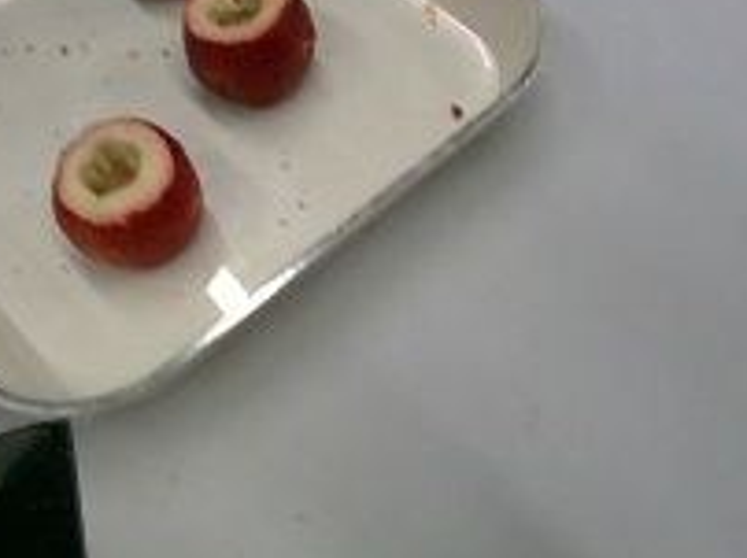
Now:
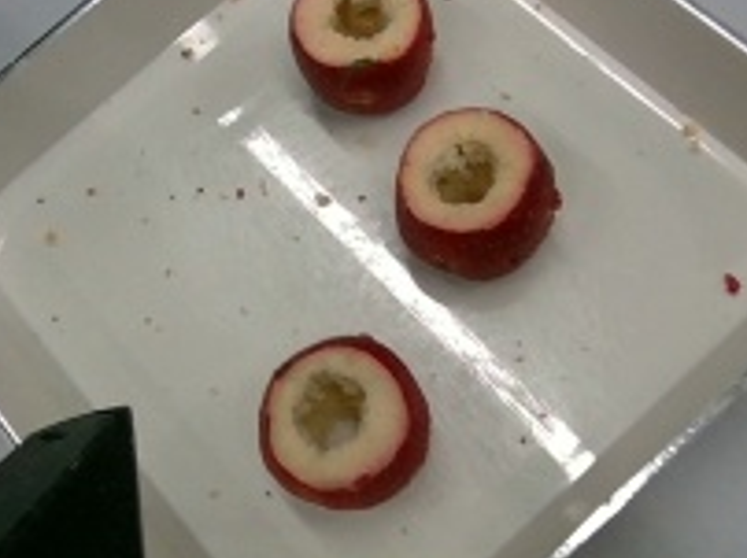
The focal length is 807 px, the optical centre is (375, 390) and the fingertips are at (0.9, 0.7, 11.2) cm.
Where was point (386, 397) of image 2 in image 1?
[157, 155]
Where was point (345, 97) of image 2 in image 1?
out of view
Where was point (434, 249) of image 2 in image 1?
[212, 67]
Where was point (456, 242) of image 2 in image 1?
[226, 54]
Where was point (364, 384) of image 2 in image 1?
[141, 146]
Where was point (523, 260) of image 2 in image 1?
[290, 91]
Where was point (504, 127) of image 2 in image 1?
out of view
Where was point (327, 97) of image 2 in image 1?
out of view
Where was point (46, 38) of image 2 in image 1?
out of view
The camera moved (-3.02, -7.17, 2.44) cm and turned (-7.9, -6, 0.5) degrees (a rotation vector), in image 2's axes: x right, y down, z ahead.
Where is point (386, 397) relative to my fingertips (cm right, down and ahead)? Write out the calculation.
In image 1: (157, 155)
Lens distortion: small
With the camera's turn undone = (157, 155) rotated by (7.9, 6, -0.5) degrees = (234, 37)
Disparity in y = 37 - 397 = -360 px
Pixels from centre = 37 - 390 = -353 px
Depth = (focal length * move down - pixels from centre * move ahead) / disparity = (807 * (-7.17) - (-353) * 2.44) / (-360) = (-5786.19 - (-861.32)) / (-360) = -4924.87 / (-360) = 13.7 cm
Right of the camera = (x - centre x) * depth / focal length = (386 - 375) * 13.7 / 807 = 0.2 cm
Down from the camera = (y - centre y) * depth / focal length = (397 - 390) * 13.7 / 807 = 0.1 cm
From the fingertips = (right, down, depth) - fingertips = (0.2, 0.1, 13.7) - (0.9, 0.7, 11.2) = (-0.7, -0.6, 2.5) cm
Between the fingers? no
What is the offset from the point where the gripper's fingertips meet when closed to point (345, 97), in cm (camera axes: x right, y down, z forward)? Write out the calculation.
In image 1: out of view, so can't triangulate
Depth ~ 16.2 cm
Right of the camera = (x - centre x) * depth / focal length = (345 - 375) * 16.2 / 807 = -0.6 cm
Down from the camera = (y - centre y) * depth / focal length = (97 - 390) * 16.2 / 807 = -5.9 cm
From the fingertips = (right, down, depth) - fingertips = (-0.6, -5.9, 16.2) - (0.9, 0.7, 11.2) = (-1.5, -6.6, 5.0) cm
Between the fingers? no
